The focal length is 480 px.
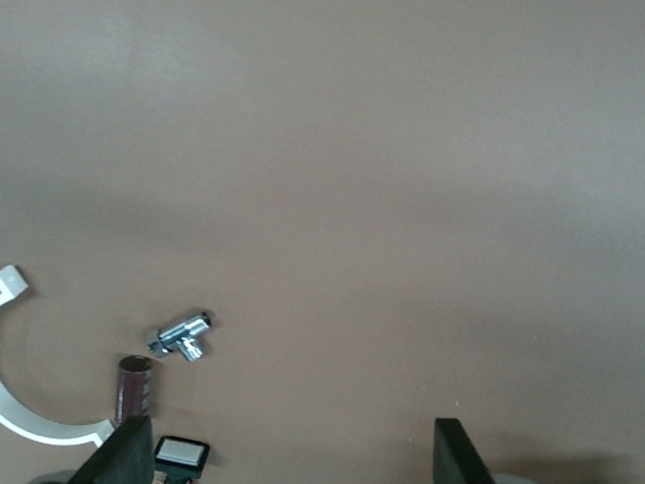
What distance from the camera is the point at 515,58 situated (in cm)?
37.9

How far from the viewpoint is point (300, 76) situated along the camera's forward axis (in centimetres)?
38.8

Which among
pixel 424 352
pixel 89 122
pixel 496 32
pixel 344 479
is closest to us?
pixel 496 32

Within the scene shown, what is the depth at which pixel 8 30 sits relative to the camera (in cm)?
38.7

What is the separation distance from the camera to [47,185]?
16.32 inches

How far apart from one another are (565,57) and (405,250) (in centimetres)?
19.7

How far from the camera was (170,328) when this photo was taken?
42.9 centimetres

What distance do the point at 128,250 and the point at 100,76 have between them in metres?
0.146

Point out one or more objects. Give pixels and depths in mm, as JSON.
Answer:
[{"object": "brown cylinder", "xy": [134, 389], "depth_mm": 433}]

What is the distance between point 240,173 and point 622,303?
1.172 ft

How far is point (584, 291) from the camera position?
1.383ft

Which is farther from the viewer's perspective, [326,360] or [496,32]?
[326,360]

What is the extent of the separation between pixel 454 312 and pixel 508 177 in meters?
0.126

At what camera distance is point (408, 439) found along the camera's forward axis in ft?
1.518

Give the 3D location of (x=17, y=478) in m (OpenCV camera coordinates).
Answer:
(-0.322, 0.250, 0.489)

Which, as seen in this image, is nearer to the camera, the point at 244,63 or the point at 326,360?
the point at 244,63

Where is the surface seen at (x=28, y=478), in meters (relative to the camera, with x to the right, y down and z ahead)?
(-0.310, 0.250, 0.489)

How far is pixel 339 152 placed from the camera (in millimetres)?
400
